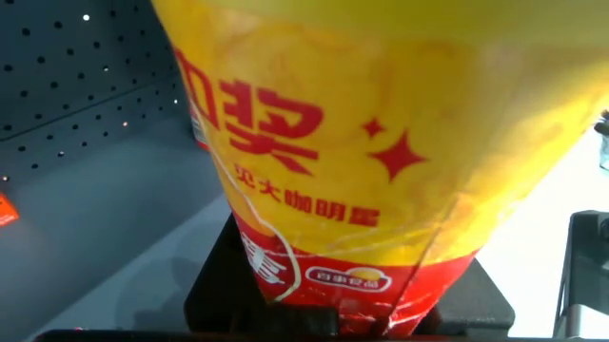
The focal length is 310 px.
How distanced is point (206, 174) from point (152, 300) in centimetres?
15.4

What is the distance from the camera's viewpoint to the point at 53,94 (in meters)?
0.303

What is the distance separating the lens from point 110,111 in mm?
357

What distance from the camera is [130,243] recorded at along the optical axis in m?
0.300

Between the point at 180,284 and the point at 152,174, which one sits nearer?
the point at 180,284

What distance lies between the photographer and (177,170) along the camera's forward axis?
37.3 cm

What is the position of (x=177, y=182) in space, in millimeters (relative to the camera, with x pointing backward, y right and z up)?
(-360, -148, -7)

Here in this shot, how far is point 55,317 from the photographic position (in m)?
0.247

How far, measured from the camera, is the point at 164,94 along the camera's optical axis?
1.323 ft

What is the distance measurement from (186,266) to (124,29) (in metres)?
0.247

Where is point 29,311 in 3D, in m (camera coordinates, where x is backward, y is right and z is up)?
(-0.247, -0.216, -0.104)

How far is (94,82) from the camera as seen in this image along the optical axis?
32.6 centimetres

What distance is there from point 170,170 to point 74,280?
0.476 ft

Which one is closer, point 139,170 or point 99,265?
point 99,265

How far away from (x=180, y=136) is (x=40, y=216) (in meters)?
0.169

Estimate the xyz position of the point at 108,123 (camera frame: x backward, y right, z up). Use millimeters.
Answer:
(-363, -229, 61)

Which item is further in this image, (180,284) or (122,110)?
(122,110)

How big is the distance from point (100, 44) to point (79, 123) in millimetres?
86

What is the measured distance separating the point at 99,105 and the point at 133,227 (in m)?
0.142

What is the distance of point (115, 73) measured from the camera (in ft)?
1.111

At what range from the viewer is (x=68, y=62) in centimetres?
29.8
